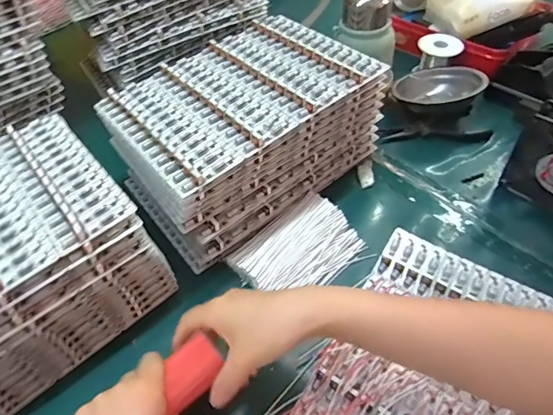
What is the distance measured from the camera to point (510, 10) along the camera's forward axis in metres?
0.74

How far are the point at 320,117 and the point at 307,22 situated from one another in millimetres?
626

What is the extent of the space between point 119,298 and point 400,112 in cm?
48.8

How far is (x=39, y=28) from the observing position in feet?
1.77

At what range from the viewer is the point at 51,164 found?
0.42m

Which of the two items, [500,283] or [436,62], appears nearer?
[500,283]

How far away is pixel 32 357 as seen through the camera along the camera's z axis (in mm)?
408

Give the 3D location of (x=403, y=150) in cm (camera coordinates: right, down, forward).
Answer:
(17.9, -8.5, 64.3)

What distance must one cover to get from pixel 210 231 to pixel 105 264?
11.8cm

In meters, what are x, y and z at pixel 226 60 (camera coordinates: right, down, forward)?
(-0.065, -0.187, 0.528)

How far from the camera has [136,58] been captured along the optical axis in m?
0.64

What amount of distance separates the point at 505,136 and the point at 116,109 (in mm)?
552

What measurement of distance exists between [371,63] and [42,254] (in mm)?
412

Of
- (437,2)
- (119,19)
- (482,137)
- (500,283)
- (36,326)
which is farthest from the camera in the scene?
(437,2)

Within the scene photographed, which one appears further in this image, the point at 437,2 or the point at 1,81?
the point at 437,2

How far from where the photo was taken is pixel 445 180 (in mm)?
613

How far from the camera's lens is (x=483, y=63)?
70.5 cm

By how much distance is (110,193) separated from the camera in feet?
1.31

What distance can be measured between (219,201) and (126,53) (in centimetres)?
32.8

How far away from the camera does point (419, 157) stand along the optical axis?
0.64 m

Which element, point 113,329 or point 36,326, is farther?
point 113,329

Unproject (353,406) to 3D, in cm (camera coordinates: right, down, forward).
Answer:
(6.6, 17.5, 43.1)

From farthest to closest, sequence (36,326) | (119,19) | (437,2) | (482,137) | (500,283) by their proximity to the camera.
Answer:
(437,2) → (482,137) → (119,19) → (500,283) → (36,326)
